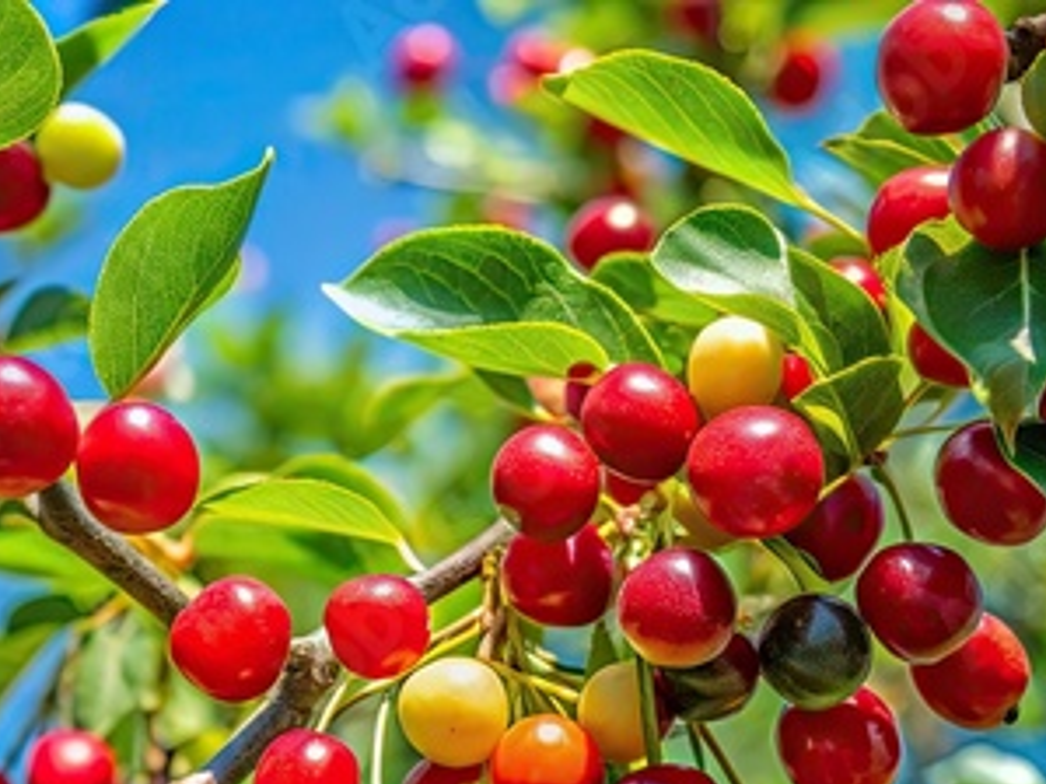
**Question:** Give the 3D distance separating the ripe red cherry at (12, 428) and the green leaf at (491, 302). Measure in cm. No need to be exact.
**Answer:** Approximately 8 cm.

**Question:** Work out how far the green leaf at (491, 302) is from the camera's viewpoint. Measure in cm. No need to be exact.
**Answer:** Approximately 45 cm.

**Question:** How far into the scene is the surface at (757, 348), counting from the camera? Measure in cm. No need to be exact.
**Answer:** The depth is 43 cm.

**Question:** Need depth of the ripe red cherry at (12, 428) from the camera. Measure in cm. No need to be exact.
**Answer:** Close to 41 cm.

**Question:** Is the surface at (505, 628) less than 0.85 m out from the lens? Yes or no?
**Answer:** yes

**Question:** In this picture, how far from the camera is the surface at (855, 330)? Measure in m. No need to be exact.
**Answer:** Depth: 0.44 m.

